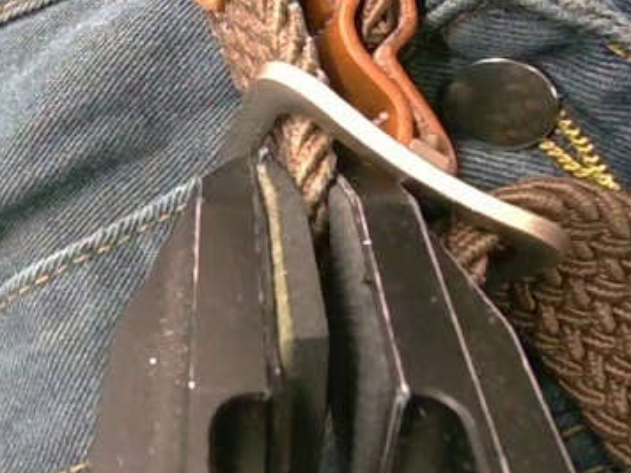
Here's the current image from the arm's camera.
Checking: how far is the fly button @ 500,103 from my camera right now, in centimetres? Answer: 9.3 centimetres.
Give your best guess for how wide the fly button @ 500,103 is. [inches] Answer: 0.6 inches.
